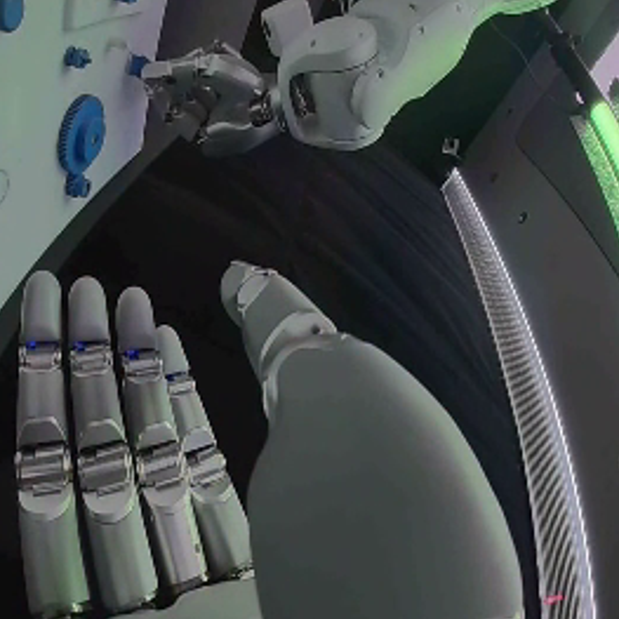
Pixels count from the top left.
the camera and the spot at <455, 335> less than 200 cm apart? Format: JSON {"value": true}
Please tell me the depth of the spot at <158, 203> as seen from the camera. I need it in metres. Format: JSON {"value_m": 0.752}
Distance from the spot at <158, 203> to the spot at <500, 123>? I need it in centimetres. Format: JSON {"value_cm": 353.1}
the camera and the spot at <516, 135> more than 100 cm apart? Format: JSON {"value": true}
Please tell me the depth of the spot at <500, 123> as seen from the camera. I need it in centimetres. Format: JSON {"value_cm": 295.4}
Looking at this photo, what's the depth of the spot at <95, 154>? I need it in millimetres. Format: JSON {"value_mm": 248}
